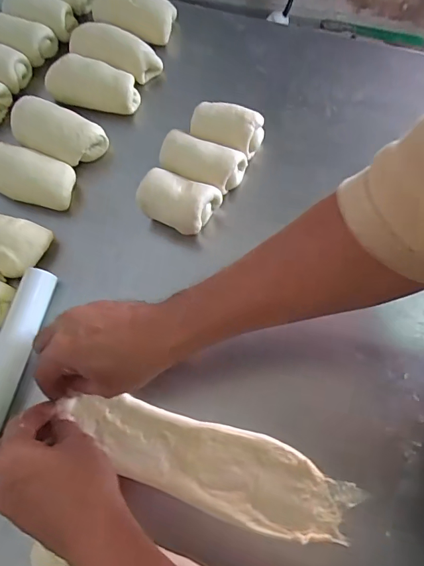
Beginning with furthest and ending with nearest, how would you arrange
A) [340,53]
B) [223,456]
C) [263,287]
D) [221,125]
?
[340,53] > [221,125] > [223,456] > [263,287]

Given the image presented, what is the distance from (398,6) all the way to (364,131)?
0.342 metres

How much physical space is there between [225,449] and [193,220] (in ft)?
0.711

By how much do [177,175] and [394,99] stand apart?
10.70 inches

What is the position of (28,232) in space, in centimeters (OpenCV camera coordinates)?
(-19.3, -5.3, 44.9)

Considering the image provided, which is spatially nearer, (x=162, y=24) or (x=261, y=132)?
(x=261, y=132)

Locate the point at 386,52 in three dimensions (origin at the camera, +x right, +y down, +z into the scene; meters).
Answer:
(0.213, -0.282, 0.522)

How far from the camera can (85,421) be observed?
1.264 ft

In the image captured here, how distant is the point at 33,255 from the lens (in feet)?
1.457

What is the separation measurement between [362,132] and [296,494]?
38.4cm

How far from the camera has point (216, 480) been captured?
361 mm

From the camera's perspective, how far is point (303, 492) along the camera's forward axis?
354mm

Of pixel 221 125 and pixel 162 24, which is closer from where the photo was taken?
pixel 221 125

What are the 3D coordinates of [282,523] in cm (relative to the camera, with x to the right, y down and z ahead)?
(5.7, 19.5, 34.7)

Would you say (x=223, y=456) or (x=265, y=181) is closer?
(x=223, y=456)

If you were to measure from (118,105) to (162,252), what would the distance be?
0.641ft

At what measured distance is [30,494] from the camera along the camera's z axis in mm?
285

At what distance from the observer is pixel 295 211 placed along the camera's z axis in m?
0.482

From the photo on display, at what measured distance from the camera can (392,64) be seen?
511mm

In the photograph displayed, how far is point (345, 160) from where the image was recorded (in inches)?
18.81

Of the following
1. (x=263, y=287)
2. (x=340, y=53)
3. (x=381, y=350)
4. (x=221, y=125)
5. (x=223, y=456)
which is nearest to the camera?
(x=263, y=287)

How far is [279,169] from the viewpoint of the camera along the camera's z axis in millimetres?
487

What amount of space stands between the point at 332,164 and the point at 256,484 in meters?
0.340
